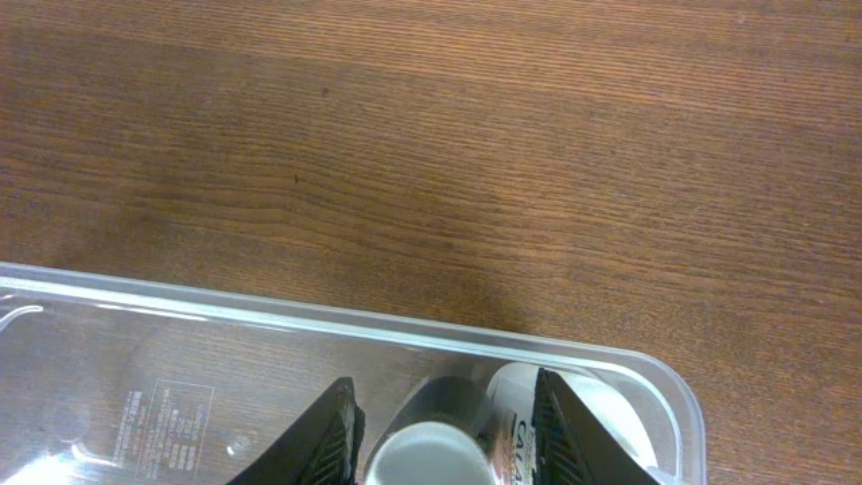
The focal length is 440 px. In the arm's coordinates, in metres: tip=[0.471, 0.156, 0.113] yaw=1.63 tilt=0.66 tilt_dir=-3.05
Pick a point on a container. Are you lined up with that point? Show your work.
Container: at (163, 376)
Where the gripper would land if it went straight down: (434, 370)
Offset right in the picture ≈ -0.135 m
Offset up in the picture ≈ -0.004 m
Picture right, in the arm's axes = (cos(yaw), sin(yaw)) = (cos(1.63), sin(1.63)) = (-0.059, 0.998)
Picture up, in the arm's axes = (-sin(yaw), cos(yaw)) = (-0.998, -0.059)
Move = offset right × picture right + offset up × picture up = -0.135 × (-0.059, 0.998) + (-0.004) × (-0.998, -0.059) = (0.012, -0.134) m
Goal = tip + move = (0.471, 0.156) + (0.012, -0.134) = (0.483, 0.022) m
Length of the move = √(0.012² + (-0.134)²) = 0.135 m
Lined up (within 0.02 m)? 0.135 ≥ 0.02, so no
